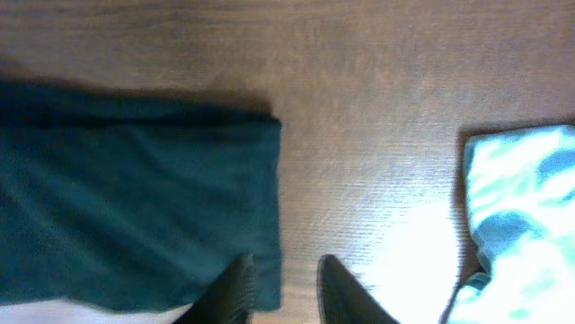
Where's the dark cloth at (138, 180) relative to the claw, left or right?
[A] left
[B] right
A
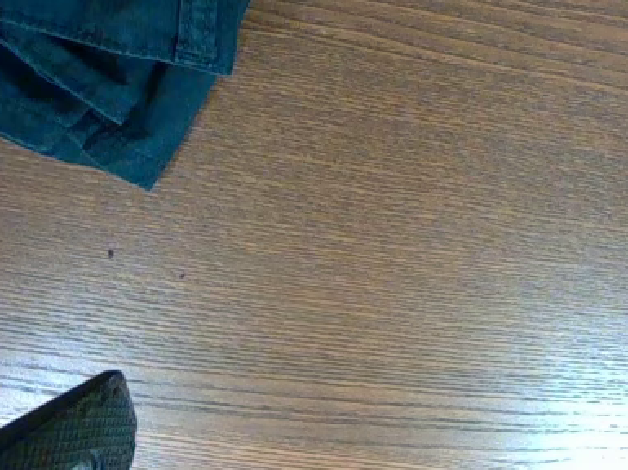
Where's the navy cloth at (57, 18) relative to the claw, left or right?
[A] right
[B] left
B
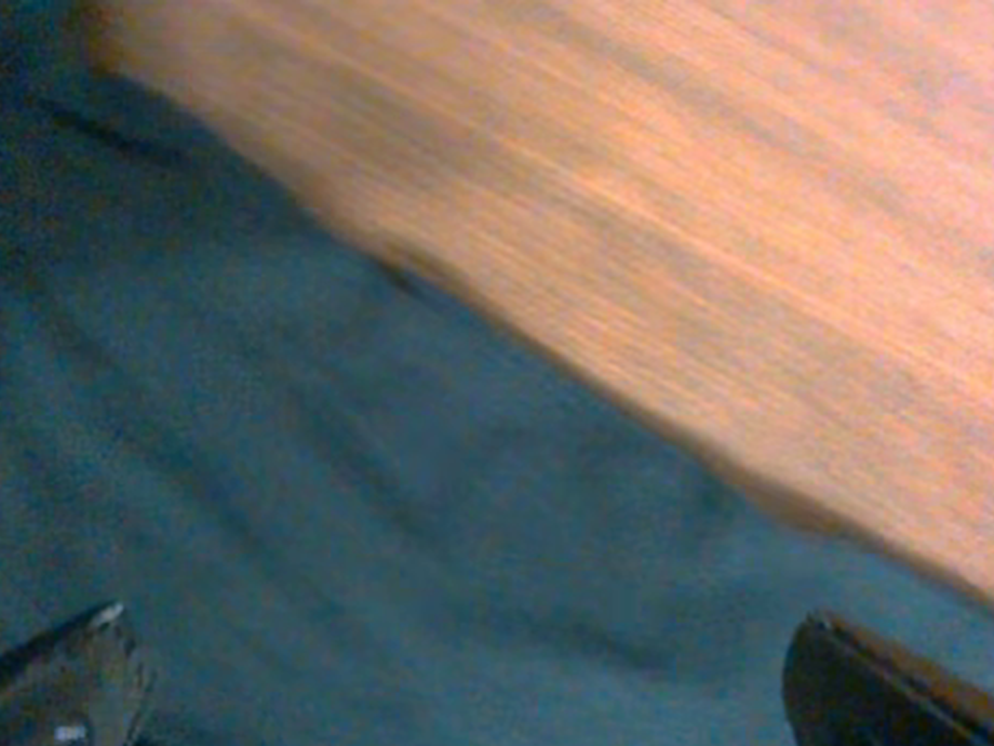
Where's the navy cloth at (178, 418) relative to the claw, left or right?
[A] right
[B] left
B
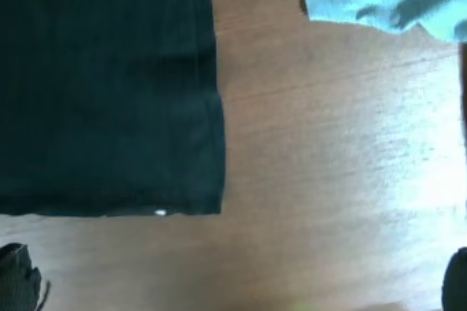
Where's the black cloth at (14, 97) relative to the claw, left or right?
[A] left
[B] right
A
